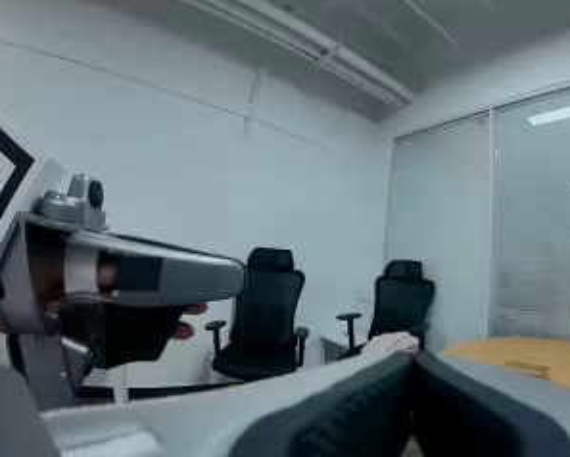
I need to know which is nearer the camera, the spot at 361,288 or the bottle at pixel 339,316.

I can't tell, because I don't see any bottle.

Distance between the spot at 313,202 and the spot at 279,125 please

0.75 meters

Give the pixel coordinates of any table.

567,369

